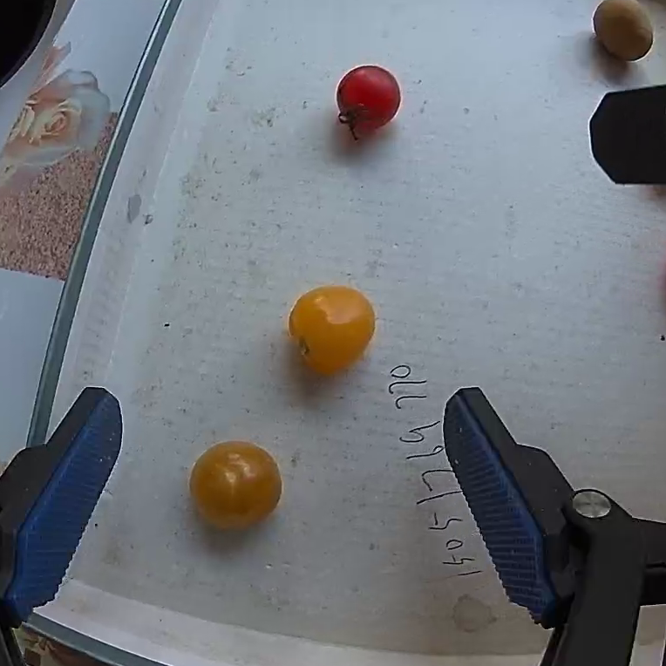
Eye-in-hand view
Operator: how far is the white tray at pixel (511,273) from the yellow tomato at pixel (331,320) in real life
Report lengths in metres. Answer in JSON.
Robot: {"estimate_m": 0.058}
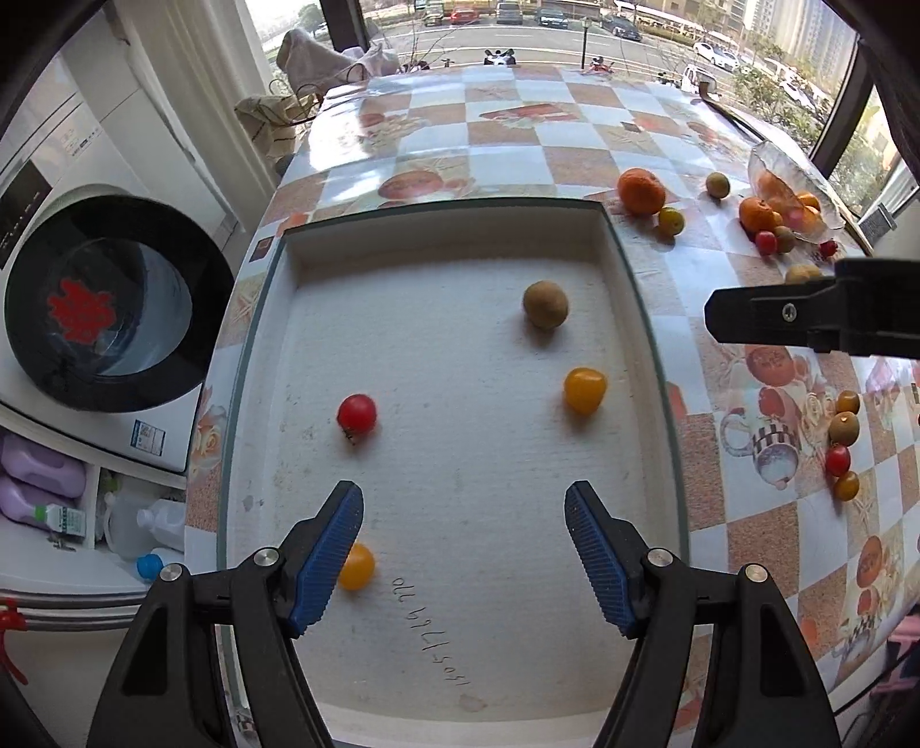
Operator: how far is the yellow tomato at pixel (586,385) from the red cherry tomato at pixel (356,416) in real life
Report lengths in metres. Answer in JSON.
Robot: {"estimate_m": 0.109}
